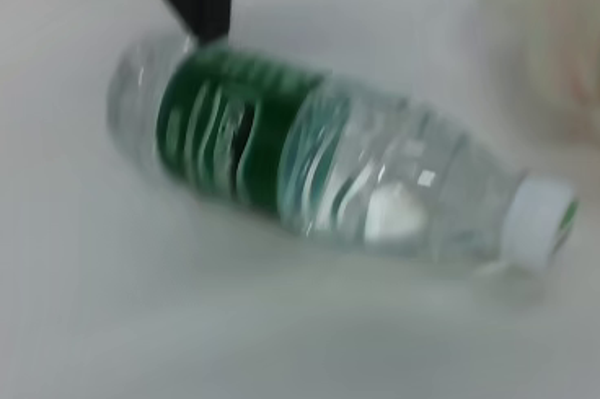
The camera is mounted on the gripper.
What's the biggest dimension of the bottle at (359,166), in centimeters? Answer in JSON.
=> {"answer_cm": 17.6}
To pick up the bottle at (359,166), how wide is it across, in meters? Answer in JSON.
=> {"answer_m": 0.058}
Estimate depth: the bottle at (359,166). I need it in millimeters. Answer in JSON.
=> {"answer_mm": 340}
